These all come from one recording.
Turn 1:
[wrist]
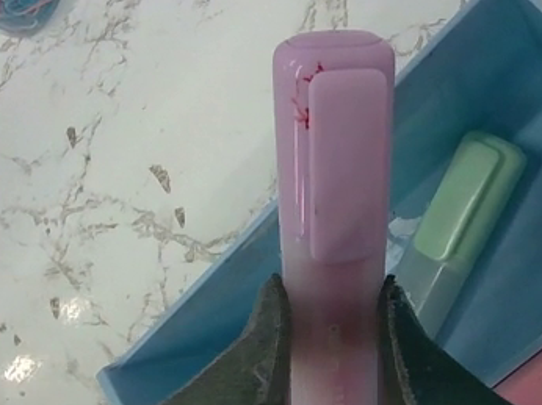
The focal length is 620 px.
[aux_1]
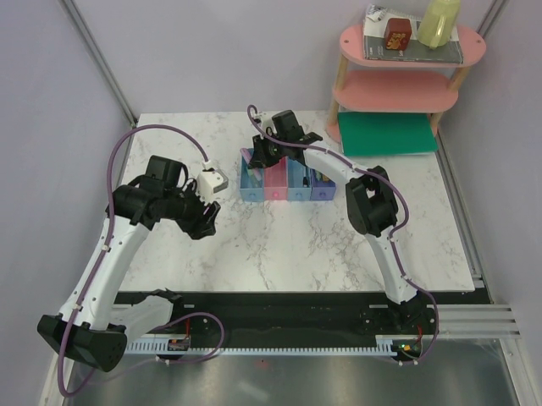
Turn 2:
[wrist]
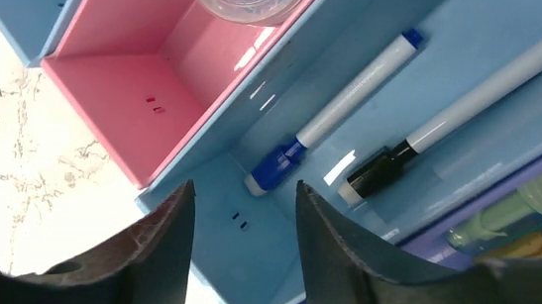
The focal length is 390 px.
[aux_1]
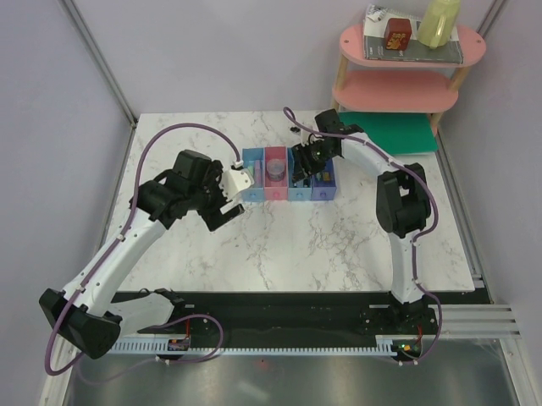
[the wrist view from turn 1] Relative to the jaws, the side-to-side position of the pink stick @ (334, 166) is 0.001 m left.
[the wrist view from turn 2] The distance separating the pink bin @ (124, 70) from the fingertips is 0.098 m.
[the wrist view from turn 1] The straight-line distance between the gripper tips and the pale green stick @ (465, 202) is 0.067 m.
